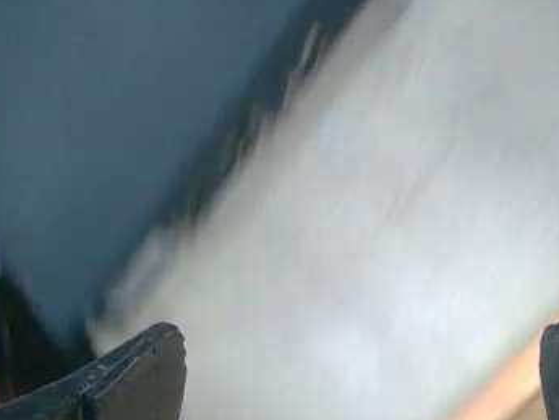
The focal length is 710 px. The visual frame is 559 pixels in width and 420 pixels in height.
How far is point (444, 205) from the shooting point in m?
0.31

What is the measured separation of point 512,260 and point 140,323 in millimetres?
210

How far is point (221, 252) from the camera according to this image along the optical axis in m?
0.37

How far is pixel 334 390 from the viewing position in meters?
0.33

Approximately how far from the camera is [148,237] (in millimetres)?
356

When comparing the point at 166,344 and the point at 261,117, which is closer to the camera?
the point at 166,344

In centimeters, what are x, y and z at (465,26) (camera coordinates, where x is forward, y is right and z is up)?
(31.1, 8.3, 8.1)

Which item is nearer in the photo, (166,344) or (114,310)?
(166,344)

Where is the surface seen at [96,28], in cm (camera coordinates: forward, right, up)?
(37.0, -8.9, 8.9)

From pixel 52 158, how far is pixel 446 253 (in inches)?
8.22

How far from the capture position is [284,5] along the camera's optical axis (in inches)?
12.23

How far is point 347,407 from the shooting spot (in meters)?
0.33

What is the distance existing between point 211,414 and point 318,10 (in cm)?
20.7

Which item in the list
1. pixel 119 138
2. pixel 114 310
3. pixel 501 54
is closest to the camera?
pixel 501 54

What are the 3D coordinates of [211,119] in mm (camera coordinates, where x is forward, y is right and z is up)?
(328, -29, 40)

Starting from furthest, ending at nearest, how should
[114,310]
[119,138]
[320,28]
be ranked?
1. [114,310]
2. [119,138]
3. [320,28]

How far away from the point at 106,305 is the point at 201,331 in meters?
0.05

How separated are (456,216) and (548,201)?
41mm

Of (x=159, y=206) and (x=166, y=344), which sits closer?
(x=166, y=344)

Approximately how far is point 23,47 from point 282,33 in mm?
161

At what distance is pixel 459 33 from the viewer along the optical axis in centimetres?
31.2

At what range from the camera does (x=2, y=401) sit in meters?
0.43

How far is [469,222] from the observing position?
0.30 metres
